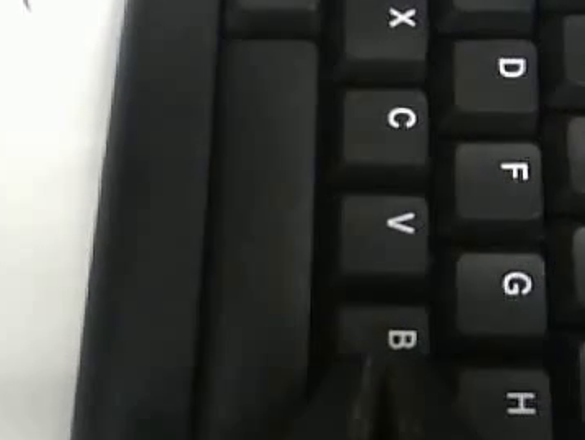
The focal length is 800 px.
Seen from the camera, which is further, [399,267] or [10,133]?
[10,133]

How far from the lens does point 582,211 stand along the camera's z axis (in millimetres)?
131

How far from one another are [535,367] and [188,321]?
0.185 ft

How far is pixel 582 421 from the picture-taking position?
12.1cm

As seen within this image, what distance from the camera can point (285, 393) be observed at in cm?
12.7

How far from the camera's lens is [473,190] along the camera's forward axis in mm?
132

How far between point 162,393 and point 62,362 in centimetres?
2.8

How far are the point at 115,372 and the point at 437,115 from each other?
6.9 cm

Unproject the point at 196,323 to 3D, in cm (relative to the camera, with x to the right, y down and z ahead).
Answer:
(-1.6, 1.7, 13.4)

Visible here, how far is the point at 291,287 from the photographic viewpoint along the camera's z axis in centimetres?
13.2

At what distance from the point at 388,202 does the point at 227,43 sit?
0.136 ft

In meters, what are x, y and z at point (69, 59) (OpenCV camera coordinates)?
(-0.044, -0.032, 0.166)

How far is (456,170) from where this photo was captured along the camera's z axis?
133mm

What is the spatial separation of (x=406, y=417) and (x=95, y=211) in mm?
85

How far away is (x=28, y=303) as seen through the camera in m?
0.154

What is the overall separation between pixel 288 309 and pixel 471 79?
5.0 cm

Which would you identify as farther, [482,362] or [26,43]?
[26,43]

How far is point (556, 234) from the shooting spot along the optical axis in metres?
0.130

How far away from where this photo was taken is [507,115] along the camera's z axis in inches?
5.32

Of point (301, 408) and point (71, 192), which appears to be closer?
point (301, 408)

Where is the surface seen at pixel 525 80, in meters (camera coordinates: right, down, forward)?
(0.040, -0.024, 0.136)
